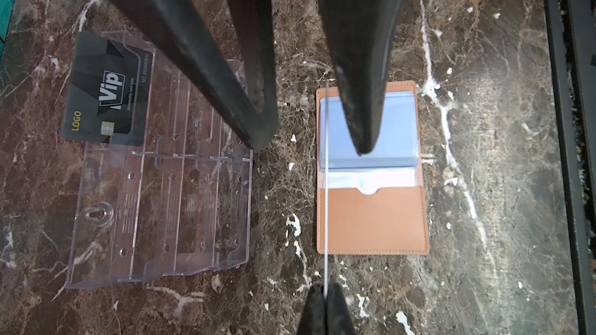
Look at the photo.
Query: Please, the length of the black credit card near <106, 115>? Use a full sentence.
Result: In real life, the black credit card near <106, 115> is about 8.6 cm long.
